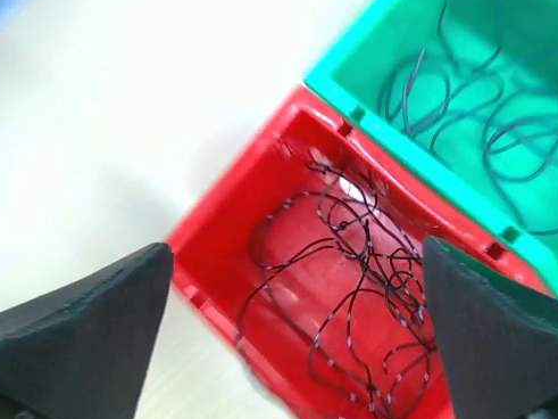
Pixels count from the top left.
is the spot at pixel (36, 224) closer than 20 centimetres to the camera
True or false?
False.
In the actual world, the spot at pixel (288, 59) is how far from the spot at pixel (475, 126)? Reply in plain English.
It comes to 13.6 centimetres.
Need depth of the spot at pixel (475, 126) from the camera. Reply in plain English.
I'd say 27.2 centimetres.
Would you say the spot at pixel (91, 323) is behind the spot at pixel (215, 70), depth-wise, from the camera's view? True or false?
False.
does the spot at pixel (47, 276) sit further than 90 centimetres away from the lens
True or false?
False.
